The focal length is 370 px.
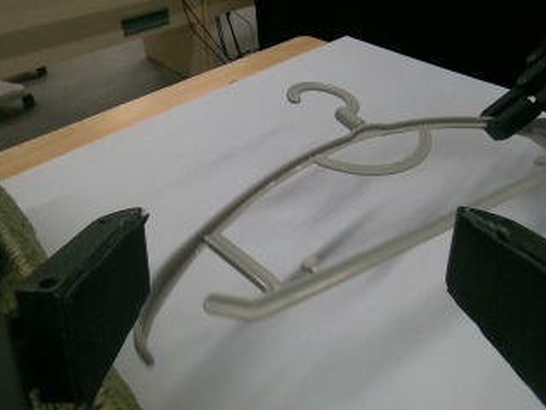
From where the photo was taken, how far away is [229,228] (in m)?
0.34

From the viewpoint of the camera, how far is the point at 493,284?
3.21 inches

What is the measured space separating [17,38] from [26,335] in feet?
4.80

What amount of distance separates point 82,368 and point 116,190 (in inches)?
13.27

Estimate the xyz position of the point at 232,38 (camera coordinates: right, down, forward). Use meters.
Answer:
(-0.211, -0.869, 1.912)

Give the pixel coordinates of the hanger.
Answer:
(342, 166)

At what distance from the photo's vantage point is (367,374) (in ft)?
0.81

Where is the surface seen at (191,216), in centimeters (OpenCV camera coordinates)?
(-7.8, 1.1, 35.1)

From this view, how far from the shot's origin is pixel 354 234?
0.34 metres

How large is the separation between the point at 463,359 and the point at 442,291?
0.06 m

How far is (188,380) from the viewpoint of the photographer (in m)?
0.24

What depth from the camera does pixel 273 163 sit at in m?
0.41

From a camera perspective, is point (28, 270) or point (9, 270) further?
point (9, 270)

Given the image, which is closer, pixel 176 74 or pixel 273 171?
pixel 273 171

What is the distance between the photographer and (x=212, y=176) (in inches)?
15.49

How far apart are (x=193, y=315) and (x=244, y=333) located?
42 mm

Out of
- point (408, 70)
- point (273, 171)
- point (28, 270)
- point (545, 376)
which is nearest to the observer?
point (545, 376)

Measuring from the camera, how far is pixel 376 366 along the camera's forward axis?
0.25 m
